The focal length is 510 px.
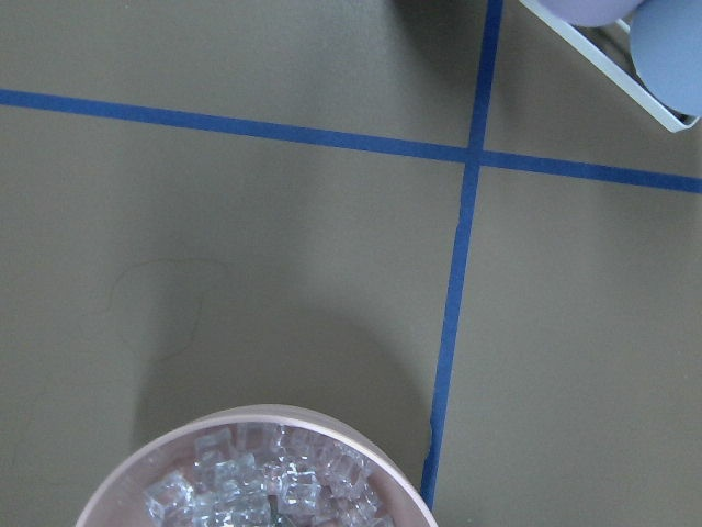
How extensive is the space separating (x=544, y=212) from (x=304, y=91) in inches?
6.96

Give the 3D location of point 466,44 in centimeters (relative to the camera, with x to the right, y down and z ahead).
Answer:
(7.4, -14.1, 32.9)

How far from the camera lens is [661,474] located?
0.347 m

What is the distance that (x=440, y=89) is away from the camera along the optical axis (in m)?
0.330

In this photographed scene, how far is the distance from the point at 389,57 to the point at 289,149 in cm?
8.9

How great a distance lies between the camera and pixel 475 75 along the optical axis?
0.330 m

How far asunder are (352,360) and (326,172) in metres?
0.127

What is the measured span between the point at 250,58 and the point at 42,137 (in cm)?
14.7

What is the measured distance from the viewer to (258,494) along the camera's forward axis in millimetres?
310

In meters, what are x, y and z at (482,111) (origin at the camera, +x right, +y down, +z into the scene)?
(0.085, -0.098, 0.332)

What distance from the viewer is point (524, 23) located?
0.328 m

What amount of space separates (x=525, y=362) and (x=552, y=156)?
0.138 meters

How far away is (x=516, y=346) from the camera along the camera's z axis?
0.342 metres

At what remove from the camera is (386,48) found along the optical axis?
32.9 centimetres

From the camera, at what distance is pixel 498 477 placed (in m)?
0.347

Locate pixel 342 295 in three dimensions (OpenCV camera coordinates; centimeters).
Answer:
(-0.6, 2.3, 33.9)

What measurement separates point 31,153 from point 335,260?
21.2 centimetres

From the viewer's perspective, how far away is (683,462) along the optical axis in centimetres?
34.7
